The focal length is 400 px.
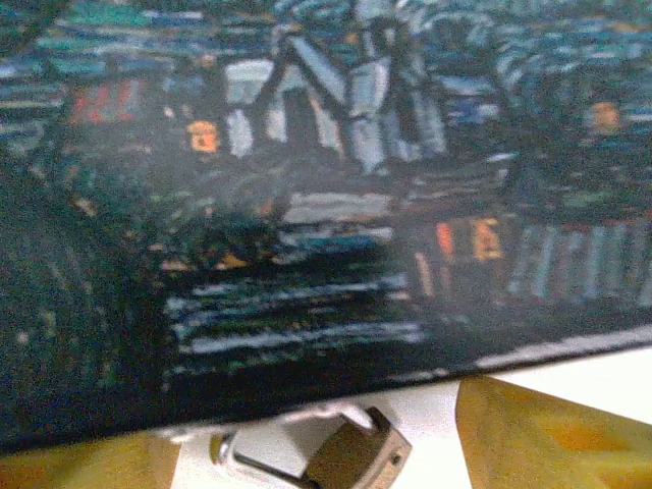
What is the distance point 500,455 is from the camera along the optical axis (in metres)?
0.071

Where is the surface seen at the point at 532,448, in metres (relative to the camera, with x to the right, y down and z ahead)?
(0.033, 0.032, 0.062)

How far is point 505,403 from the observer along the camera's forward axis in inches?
2.69

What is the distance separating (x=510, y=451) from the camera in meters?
0.068

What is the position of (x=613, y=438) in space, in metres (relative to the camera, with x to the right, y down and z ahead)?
(0.045, 0.029, 0.061)

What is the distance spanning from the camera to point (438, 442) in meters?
0.126

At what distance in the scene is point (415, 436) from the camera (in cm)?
12.5

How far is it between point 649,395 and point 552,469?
0.118 meters

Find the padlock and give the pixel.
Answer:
(351, 460)

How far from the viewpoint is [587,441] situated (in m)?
0.062

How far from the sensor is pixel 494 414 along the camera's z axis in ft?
0.230

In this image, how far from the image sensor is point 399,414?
4.93 inches
